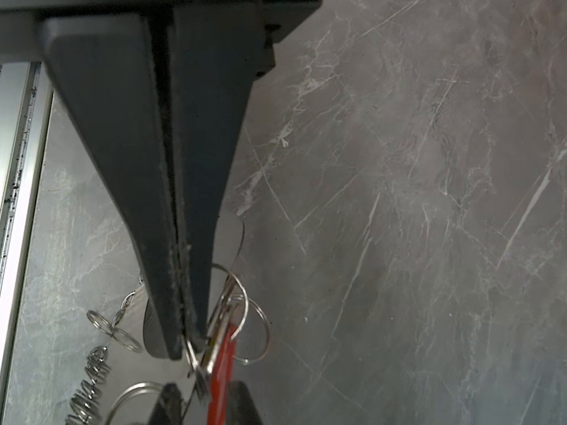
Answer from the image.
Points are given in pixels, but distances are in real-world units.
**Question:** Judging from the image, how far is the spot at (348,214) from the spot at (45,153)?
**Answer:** 249 mm.

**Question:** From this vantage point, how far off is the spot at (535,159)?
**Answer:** 441 mm.

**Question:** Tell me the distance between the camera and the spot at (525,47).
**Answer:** 497 mm.

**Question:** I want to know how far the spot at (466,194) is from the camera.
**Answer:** 396 mm.

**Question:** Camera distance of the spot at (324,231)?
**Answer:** 331 mm.

